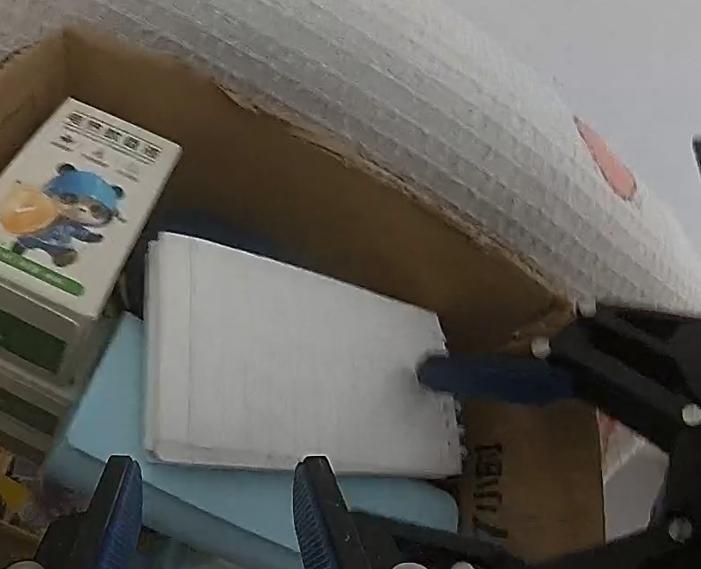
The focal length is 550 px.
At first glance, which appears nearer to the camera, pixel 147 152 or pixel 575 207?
pixel 147 152

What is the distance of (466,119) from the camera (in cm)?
22.0

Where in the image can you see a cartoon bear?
(59, 221)

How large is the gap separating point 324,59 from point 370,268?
8.7 centimetres

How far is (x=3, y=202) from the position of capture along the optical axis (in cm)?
13.2

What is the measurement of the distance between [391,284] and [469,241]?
0.04m

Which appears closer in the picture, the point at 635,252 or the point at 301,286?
the point at 301,286

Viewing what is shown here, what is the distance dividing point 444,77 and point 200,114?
0.10 m

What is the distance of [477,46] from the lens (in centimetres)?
21.8

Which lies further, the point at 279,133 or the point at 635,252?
the point at 635,252

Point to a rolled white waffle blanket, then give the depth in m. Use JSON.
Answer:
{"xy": [237, 7], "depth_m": 0.189}

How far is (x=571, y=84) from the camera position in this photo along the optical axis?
1.027ft

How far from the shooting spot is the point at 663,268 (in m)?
0.26

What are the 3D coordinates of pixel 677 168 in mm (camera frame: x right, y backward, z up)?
(247, -351, 89)

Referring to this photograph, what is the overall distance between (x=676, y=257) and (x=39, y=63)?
12.35 inches

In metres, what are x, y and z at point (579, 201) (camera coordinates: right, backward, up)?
(0.109, -0.240, 0.040)

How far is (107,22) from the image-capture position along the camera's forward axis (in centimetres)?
18.7

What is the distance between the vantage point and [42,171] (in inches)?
5.67

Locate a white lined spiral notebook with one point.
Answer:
[291, 355]

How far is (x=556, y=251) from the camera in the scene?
0.24 meters
